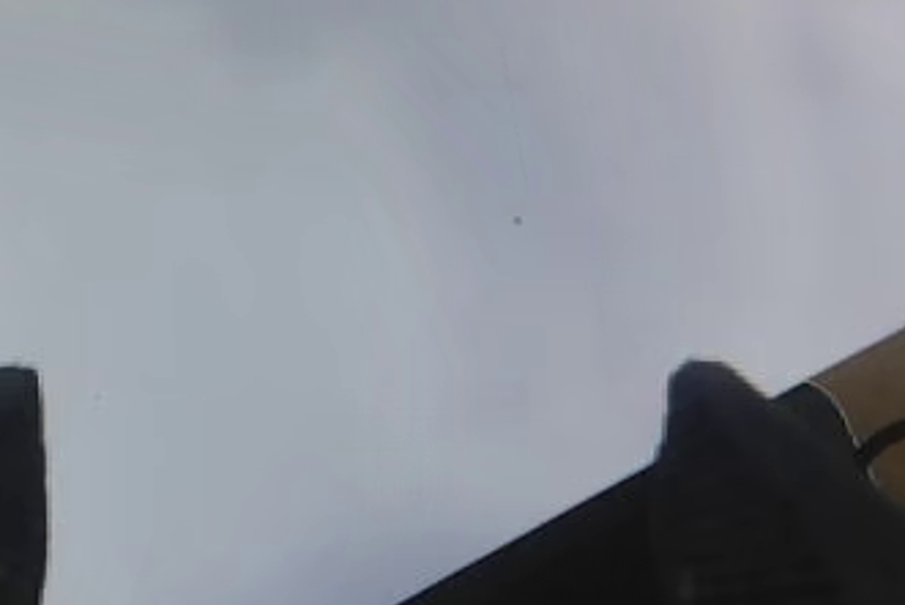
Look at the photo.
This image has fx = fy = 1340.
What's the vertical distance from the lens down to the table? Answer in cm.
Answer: 33
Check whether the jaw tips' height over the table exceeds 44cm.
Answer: No
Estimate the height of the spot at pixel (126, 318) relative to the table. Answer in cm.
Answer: 0
